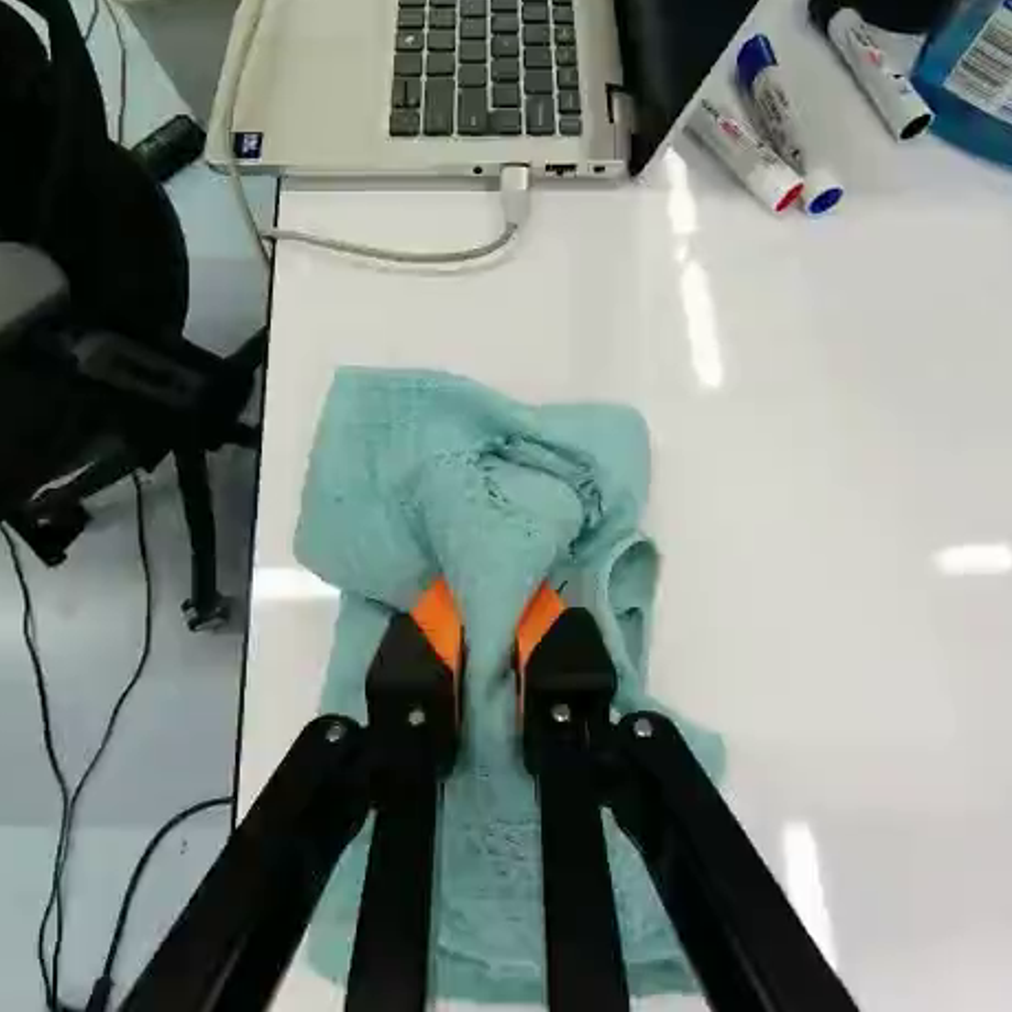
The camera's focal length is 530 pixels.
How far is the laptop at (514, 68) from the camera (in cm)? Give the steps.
Actual span: about 24.4 cm
Edge pixels: (227, 68), (711, 68)
Span in the image = 711 - 227 = 484 px
Depth = focal length * actual span / span in the image = 530 * 24.4 / 484 = 26.7 cm
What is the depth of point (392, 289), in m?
0.257
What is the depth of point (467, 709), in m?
0.130
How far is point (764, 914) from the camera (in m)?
0.086
